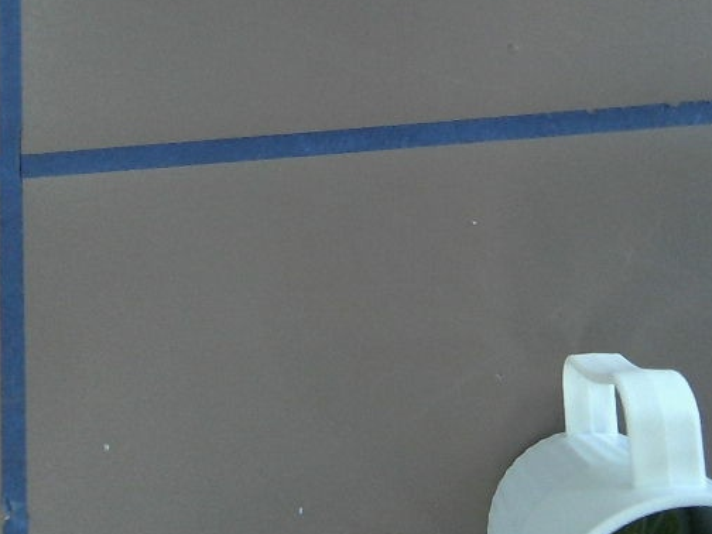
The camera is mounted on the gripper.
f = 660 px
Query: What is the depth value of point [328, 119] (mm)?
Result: 264 millimeters.
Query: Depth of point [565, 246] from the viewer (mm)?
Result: 253 millimeters.
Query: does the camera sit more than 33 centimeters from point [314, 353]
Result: Nope.
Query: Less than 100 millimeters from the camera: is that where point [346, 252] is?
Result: Nope.
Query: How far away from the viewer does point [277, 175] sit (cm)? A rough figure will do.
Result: 26 centimeters.
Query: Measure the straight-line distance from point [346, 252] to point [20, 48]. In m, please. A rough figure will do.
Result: 0.16 meters.
